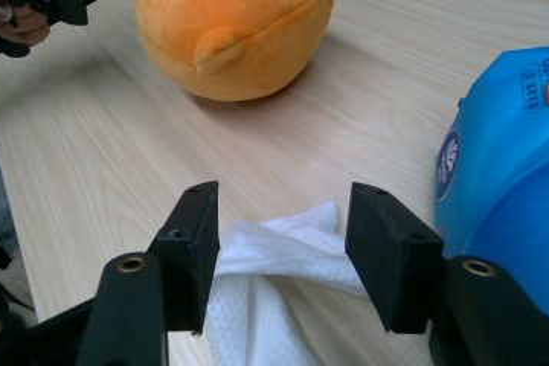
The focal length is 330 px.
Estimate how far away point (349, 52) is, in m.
0.265
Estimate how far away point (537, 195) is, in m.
0.095
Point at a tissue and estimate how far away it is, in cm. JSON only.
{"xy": [272, 255], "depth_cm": 14.0}
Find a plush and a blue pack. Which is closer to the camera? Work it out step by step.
Plush: pixel (234, 46), depth ≈ 19.4 cm
Blue pack: pixel (514, 199), depth ≈ 9.9 cm
Depths: 9.9 < 19.4
Closer: blue pack
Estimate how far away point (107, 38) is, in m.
0.397
